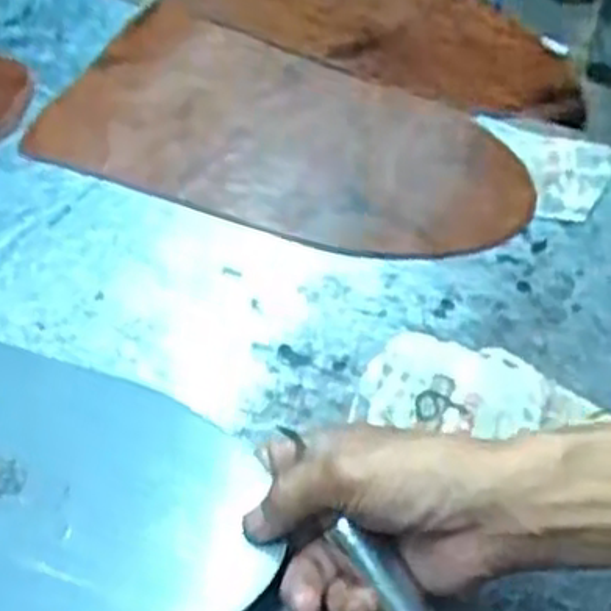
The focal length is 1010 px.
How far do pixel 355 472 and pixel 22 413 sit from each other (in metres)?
0.177

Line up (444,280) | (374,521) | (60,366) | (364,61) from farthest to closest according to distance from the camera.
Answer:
(364,61) > (444,280) > (60,366) > (374,521)

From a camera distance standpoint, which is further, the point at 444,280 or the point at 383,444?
the point at 444,280

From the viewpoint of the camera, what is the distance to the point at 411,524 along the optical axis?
0.408 metres

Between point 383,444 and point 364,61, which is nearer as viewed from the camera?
point 383,444

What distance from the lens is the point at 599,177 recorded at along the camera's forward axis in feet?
2.113

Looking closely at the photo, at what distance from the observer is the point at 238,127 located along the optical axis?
64.8 centimetres

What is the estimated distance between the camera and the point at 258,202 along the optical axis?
24.38 inches

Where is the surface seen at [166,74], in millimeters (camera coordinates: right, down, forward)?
(-93, -154, 686)

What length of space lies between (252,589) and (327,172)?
291mm

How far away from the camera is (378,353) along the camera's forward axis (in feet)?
1.812

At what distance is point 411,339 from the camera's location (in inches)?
21.92

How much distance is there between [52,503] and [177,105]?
0.302 meters

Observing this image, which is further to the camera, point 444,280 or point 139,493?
point 444,280

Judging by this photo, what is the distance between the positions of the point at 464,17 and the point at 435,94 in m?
0.105

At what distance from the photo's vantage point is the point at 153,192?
617 millimetres

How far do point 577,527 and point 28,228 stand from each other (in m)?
0.364

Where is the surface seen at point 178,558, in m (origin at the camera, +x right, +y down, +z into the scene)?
(-0.057, 0.113, 0.446)

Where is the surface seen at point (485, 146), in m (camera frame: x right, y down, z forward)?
(0.115, -0.102, 0.655)

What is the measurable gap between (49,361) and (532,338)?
26.2 centimetres

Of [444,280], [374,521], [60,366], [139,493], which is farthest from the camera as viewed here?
[444,280]

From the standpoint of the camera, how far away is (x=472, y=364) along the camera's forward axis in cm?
55.1

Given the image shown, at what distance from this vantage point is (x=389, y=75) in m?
0.708
